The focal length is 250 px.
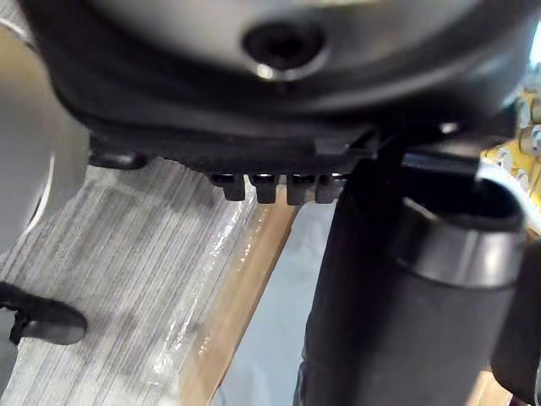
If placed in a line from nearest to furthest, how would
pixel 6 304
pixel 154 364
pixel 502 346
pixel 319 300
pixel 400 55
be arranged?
pixel 400 55, pixel 319 300, pixel 502 346, pixel 6 304, pixel 154 364

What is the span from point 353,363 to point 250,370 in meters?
0.416

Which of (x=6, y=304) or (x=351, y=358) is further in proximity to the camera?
(x=6, y=304)

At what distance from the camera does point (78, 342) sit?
55.5 centimetres

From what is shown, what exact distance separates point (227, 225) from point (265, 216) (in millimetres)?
124

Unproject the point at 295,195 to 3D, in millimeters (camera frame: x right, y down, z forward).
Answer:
(8, -13, 158)

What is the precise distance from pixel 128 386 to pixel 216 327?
10.46 inches

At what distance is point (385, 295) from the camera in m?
0.050

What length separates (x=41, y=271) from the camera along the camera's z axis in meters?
0.516

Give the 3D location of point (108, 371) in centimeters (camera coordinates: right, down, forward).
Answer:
(-40.4, 36.1, 58.6)

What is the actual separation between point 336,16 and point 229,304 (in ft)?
1.966

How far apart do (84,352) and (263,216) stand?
0.501m

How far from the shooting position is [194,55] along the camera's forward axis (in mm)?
45

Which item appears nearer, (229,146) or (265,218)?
(229,146)

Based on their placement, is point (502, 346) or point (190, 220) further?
point (190, 220)

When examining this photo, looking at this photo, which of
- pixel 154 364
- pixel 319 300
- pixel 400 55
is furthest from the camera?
pixel 154 364

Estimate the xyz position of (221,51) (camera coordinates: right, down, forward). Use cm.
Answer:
(-1.1, -2.9, 4.5)

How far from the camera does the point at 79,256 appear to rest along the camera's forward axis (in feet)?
1.763

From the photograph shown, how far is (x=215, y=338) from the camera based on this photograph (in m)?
0.571

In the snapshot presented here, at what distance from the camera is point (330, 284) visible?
0.063 m

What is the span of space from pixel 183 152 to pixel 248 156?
18 mm

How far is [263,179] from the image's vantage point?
0.434ft

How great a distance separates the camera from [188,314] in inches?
25.23
